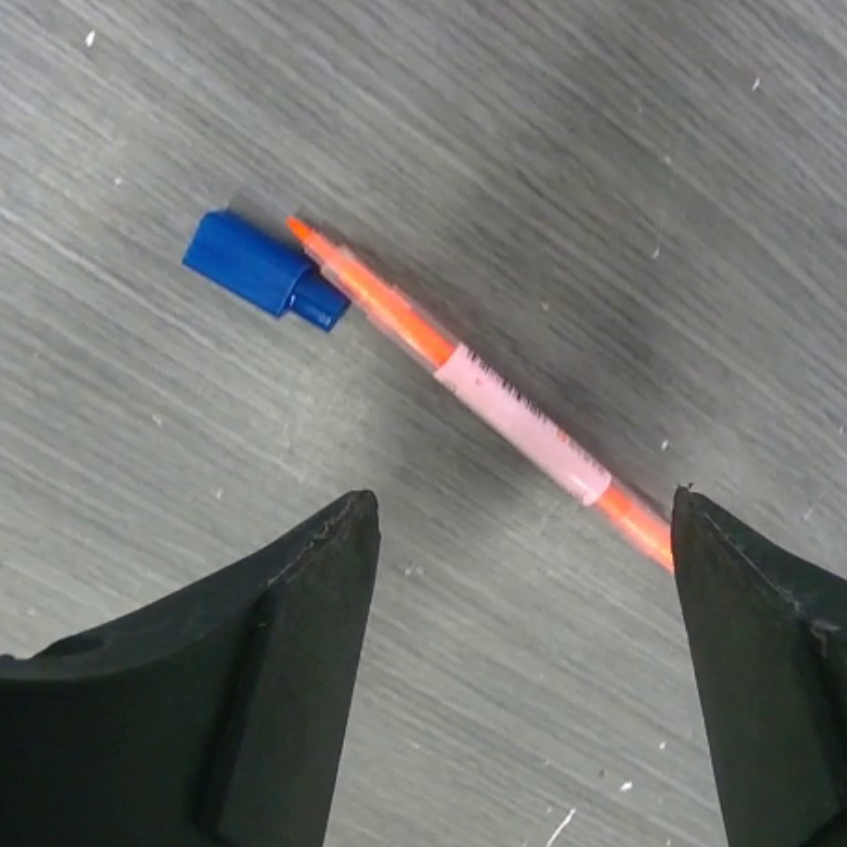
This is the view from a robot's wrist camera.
Query: width of the blue cap at (268,273) (cm)? Digits only.
Result: 1.5
Query: Find the real distance, not the image one, between the coral pen at (400,320) and the blue cap at (268,273). Measure in cm. Digits only.
Result: 2.9
Query: Looking at this picture, how long is the blue cap at (268,273) (cm)? Digits only.
Result: 3.3
